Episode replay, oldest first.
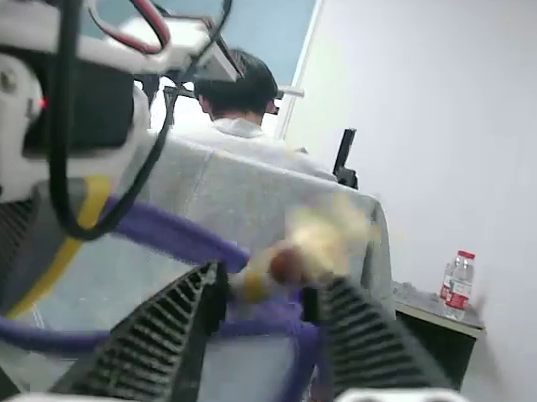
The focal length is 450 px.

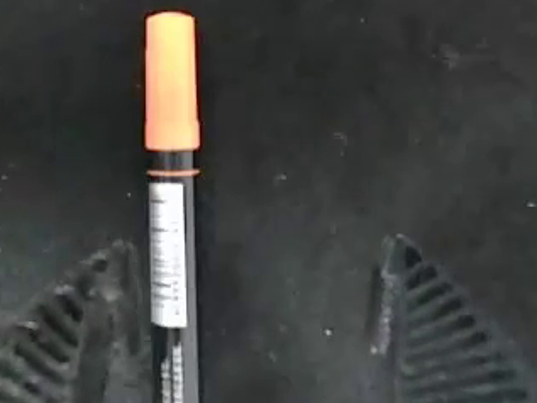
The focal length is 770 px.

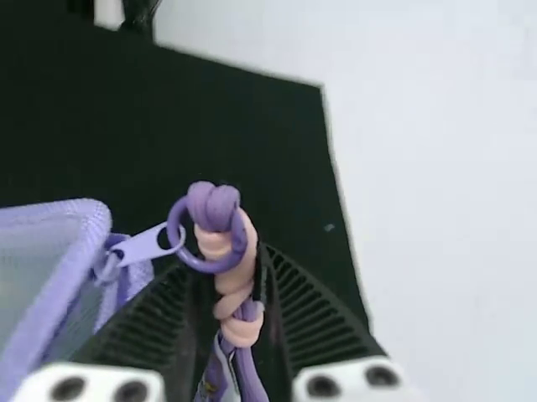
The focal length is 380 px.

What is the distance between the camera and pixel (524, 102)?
0.54 m or so.

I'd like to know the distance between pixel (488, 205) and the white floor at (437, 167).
0.09 m or so.

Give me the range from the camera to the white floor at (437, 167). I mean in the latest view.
I'd estimate 0.53 m.

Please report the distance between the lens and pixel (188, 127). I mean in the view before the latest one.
Maybe 0.15 m.

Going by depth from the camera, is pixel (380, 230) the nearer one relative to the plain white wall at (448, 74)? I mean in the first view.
Yes

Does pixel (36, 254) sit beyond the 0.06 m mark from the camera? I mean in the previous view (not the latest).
Yes

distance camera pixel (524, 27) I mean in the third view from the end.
It's 1.92 m away.

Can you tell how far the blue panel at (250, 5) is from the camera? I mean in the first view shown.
Looks like 2.28 m.

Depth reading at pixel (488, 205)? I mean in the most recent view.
About 0.53 m.

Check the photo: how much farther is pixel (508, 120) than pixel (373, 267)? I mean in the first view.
Looks like 1.32 m.

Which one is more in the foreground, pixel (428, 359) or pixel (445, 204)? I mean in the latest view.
The closer one is pixel (428, 359).

